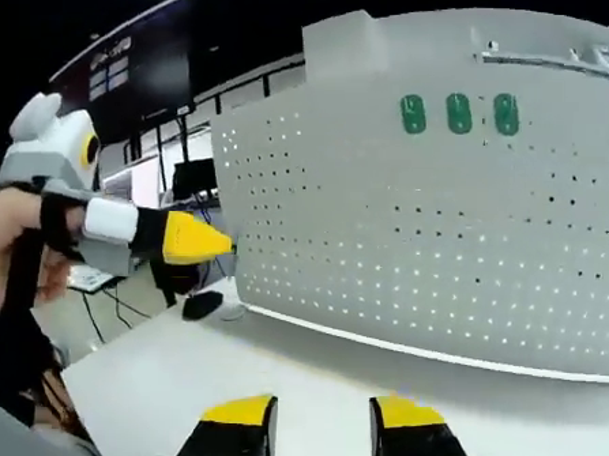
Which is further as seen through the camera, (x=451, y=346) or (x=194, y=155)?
(x=194, y=155)

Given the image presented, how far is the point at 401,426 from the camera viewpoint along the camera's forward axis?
7.1 centimetres

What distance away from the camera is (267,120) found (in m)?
0.401

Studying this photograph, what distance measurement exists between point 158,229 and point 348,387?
0.290 metres

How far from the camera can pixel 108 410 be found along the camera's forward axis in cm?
27.7

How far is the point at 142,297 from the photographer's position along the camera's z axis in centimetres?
256.8

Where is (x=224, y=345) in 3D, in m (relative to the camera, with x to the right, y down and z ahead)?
(-0.135, 0.190, 0.434)

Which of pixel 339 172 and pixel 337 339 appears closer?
pixel 339 172

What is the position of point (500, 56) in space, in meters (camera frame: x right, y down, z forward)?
(1.398, -1.337, 1.482)

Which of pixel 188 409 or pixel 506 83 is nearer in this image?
pixel 506 83

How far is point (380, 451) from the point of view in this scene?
0.209 feet

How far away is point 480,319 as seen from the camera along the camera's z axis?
0.290 m

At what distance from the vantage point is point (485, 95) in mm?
231

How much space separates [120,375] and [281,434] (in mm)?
300

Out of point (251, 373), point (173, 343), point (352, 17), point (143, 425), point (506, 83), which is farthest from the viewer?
point (352, 17)

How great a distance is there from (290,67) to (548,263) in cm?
411.4

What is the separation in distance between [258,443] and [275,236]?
0.392 m

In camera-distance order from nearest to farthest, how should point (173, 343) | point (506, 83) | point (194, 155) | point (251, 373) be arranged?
point (506, 83) < point (251, 373) < point (173, 343) < point (194, 155)

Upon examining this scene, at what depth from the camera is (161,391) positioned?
1.068ft

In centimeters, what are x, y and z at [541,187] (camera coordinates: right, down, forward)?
(23.9, -5.1, 21.9)

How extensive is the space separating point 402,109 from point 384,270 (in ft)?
0.651

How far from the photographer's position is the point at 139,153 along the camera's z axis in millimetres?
758

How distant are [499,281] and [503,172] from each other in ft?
0.402
